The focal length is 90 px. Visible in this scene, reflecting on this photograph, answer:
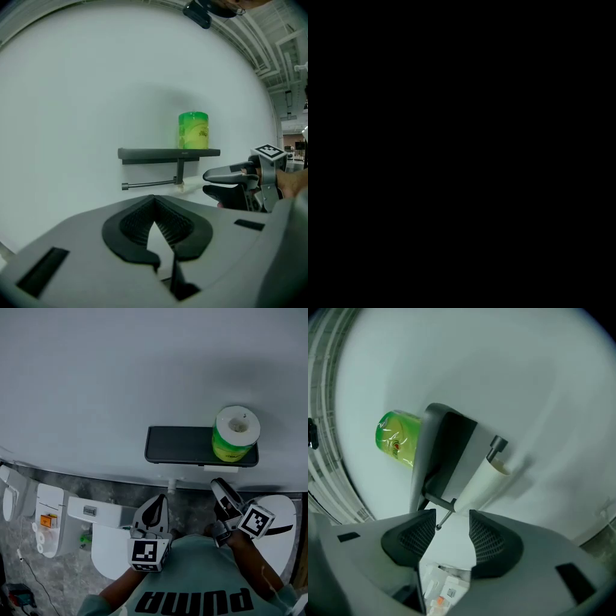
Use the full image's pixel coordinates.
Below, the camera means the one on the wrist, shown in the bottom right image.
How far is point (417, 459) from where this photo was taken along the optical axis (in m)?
0.102

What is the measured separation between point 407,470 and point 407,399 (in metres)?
0.204

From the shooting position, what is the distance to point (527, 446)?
0.487 ft

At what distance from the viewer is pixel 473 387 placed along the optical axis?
13.0cm

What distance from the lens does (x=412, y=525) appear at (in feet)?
0.195

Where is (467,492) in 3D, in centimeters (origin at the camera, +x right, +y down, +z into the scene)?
(0.8, 4.3, 12.4)

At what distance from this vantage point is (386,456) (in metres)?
0.262

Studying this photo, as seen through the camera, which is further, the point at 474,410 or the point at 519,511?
the point at 519,511

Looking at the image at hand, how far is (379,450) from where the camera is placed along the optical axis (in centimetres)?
26.2

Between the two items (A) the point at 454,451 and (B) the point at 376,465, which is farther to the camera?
(B) the point at 376,465

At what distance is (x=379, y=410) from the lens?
188mm

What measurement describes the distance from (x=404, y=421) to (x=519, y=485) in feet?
0.819

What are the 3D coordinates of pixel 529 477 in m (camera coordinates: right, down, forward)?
(0.143, 0.031, 0.170)

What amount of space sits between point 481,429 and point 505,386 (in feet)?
0.273

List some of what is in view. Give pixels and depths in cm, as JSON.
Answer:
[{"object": "old roll", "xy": [479, 483], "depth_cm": 10.9}]

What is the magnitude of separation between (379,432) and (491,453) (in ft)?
0.562

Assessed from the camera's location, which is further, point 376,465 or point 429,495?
point 376,465

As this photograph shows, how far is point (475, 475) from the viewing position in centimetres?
11.6
